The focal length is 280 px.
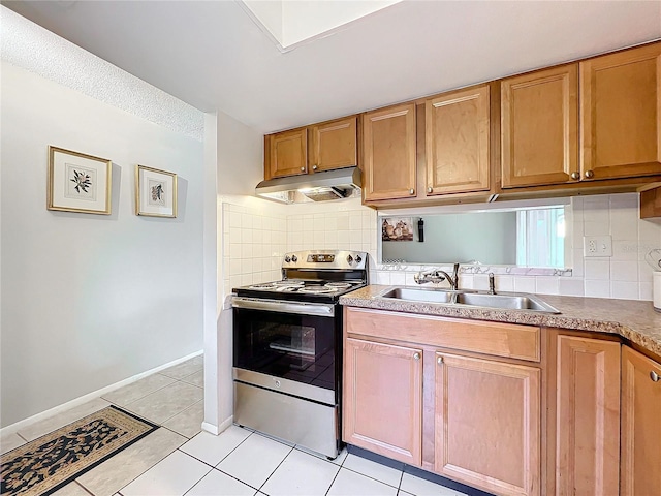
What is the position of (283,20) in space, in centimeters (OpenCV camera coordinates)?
(-22, -105, 128)

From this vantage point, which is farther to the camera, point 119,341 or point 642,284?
point 119,341

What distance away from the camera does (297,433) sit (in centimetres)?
165

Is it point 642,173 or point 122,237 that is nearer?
point 642,173

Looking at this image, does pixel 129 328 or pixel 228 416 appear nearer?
pixel 228 416

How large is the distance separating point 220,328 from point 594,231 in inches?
91.5

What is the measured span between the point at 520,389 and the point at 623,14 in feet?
5.12

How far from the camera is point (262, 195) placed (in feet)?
6.97

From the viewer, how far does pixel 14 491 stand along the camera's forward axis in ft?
4.38

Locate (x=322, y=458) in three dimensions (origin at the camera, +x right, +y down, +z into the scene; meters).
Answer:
(-0.04, 1.20, 1.59)

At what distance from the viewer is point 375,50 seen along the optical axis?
1.29m

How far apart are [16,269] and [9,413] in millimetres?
923

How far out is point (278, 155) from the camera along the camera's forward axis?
2174 mm

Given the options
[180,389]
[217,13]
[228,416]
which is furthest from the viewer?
[180,389]

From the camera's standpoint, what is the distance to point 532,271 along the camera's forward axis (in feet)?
5.59

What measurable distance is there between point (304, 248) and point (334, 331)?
3.18 feet

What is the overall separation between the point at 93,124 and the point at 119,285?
4.34 ft

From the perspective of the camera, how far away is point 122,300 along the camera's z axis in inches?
94.6

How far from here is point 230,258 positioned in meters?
1.88

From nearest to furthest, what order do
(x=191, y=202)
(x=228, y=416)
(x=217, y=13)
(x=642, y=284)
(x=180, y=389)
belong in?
(x=217, y=13) < (x=642, y=284) < (x=228, y=416) < (x=180, y=389) < (x=191, y=202)

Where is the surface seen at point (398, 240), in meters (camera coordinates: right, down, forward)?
(0.50, -0.06, 2.07)

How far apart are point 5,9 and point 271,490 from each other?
105 inches

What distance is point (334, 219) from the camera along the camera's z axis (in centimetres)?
225
